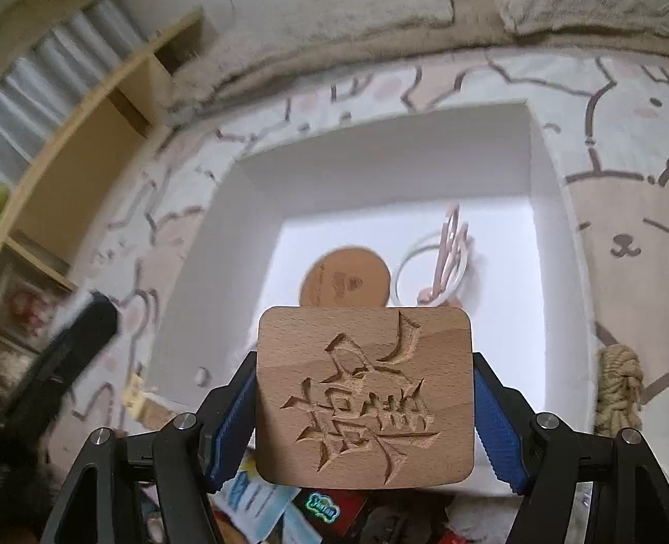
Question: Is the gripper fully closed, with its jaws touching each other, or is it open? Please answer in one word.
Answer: Open

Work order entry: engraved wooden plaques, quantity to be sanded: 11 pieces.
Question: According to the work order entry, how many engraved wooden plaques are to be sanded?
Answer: 11 pieces.

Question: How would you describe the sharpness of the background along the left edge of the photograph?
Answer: Blurred and out of focus.

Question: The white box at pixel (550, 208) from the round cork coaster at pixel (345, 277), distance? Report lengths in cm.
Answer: About 19.8 cm.

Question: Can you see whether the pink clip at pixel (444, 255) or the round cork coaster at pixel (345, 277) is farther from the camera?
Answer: The round cork coaster is farther.

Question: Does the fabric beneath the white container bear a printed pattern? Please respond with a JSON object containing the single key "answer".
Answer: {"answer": "yes"}

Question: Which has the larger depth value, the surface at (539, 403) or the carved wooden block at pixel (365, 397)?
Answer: The surface at (539, 403) sits farther back.

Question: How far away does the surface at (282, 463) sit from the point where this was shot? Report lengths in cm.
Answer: 9.1 cm, roughly.

